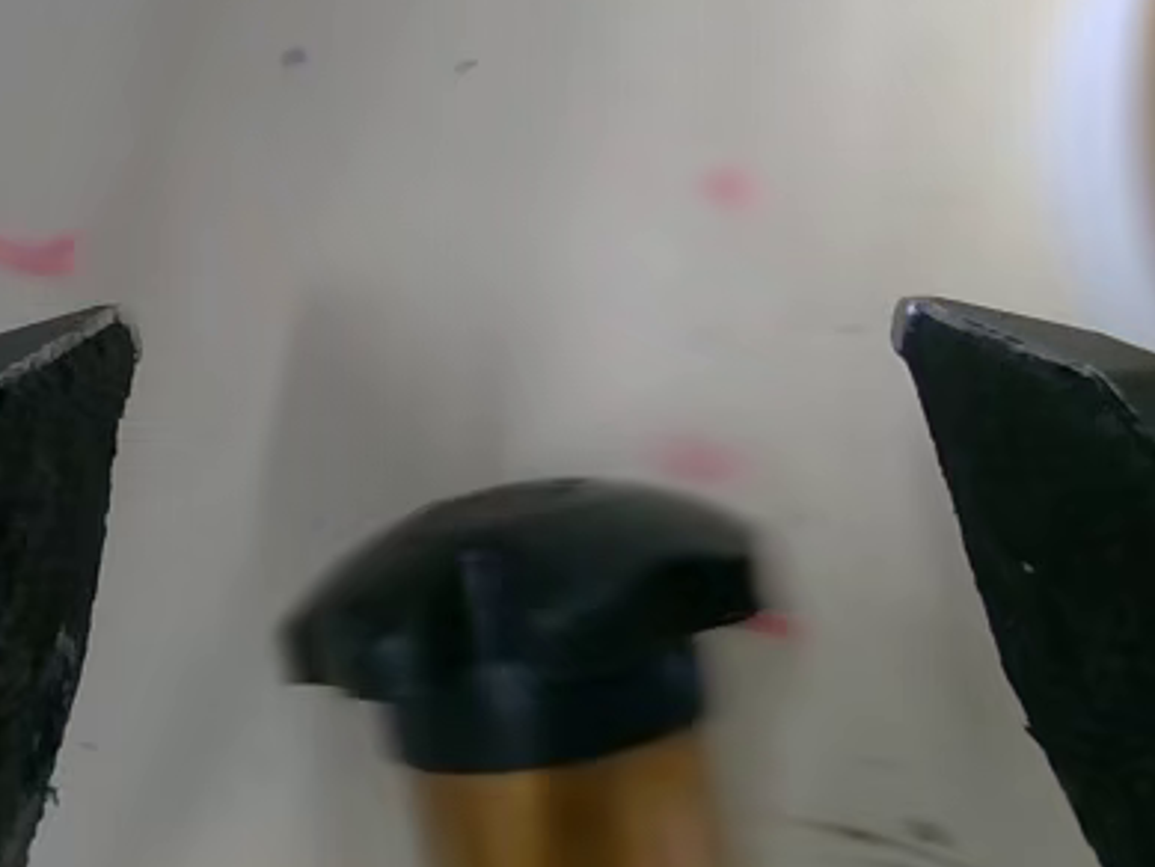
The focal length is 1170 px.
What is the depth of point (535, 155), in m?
0.146
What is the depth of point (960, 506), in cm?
9.4
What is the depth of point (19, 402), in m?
0.075
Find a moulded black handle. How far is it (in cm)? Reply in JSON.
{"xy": [521, 619], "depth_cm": 10.1}
